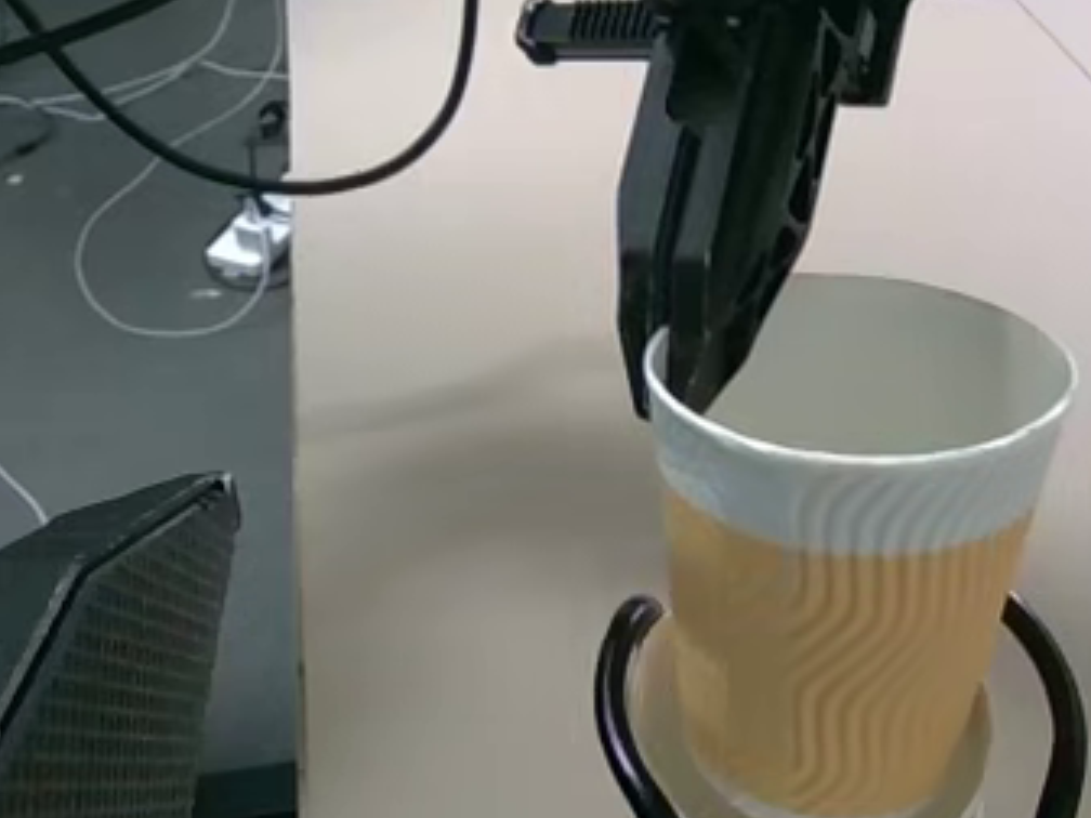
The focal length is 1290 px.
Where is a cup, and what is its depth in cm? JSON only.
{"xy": [852, 491], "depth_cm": 18.0}
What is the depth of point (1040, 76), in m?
0.619
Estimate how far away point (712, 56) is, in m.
0.228
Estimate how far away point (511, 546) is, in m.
0.415
